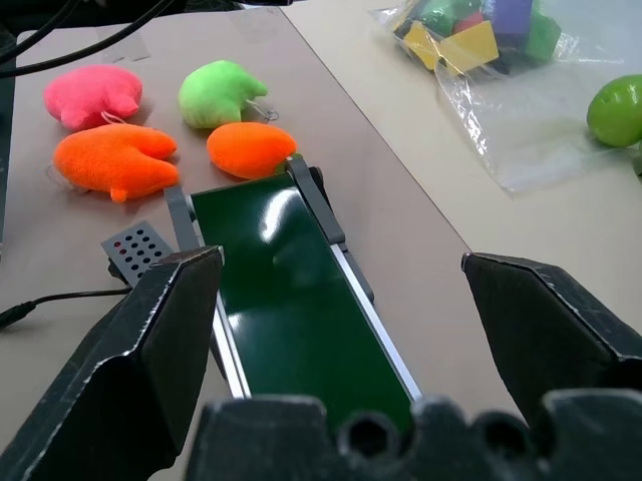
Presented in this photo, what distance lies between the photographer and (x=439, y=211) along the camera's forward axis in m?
0.372

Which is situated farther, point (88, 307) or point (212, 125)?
point (212, 125)

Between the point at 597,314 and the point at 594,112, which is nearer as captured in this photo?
the point at 597,314

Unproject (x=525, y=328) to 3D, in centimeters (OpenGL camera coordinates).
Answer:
(4.0, -1.7, -7.6)

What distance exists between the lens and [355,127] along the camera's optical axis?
1.467 feet

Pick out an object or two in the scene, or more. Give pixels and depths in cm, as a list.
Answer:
- toy [92,95]: 38.6 cm

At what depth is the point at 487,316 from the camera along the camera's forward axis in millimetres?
92

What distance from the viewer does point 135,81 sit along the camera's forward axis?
418mm

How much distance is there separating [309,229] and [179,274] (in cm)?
20.6

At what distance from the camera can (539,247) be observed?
34.9 cm

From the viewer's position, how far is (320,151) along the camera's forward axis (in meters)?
0.416

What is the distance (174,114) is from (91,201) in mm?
142

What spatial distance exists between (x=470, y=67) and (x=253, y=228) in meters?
0.383

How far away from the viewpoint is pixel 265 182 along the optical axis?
30.3cm

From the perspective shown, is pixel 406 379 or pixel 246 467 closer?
pixel 246 467

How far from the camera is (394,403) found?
20.5 cm

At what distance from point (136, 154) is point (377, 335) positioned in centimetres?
26.0

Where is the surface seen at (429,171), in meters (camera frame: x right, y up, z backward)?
(0.117, 0.069, -0.407)
